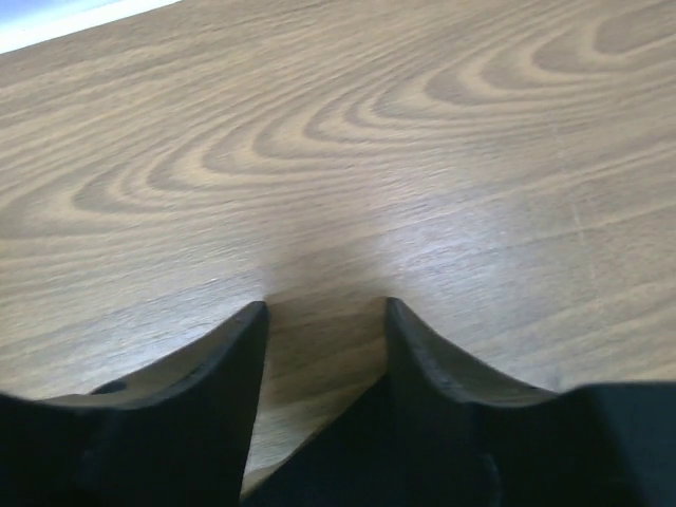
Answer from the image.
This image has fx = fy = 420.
Looking at point [156, 228] and point [156, 379], the camera sits closer to point [156, 379].
Subtracting the depth of point [164, 448] from that of point [642, 203] gives 8.7cm.
In terms of distance to the camera, between point [657, 196] and point [579, 452] the larger belongs to point [657, 196].
The distance separating point [605, 332] and point [156, 228] is roughly 16.8cm.
